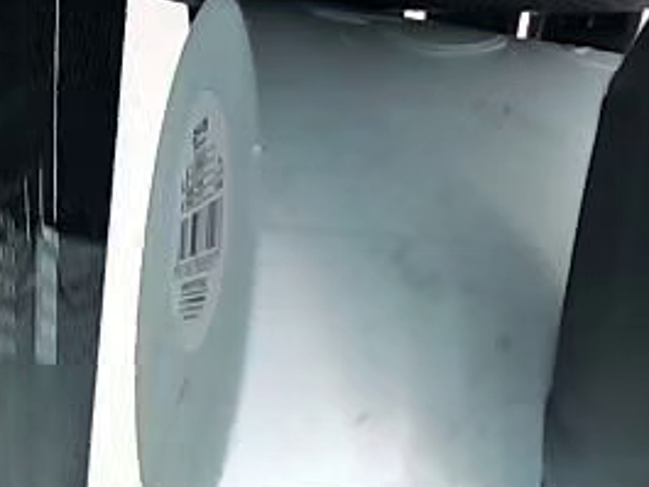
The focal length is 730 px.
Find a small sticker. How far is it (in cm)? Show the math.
Pixel: (202, 155)
Edges: (194, 346), (207, 94)
Span in pixels = √((207 − 194)² + (346 − 94)²) = 252 px
Physical span ≈ 2.8 cm
Distance from the camera = focal length × physical span / span in pixels = 730 × 2.8 / 252 = 8.1 cm
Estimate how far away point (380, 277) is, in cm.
6.9
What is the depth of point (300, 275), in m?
0.07
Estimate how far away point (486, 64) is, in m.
0.08
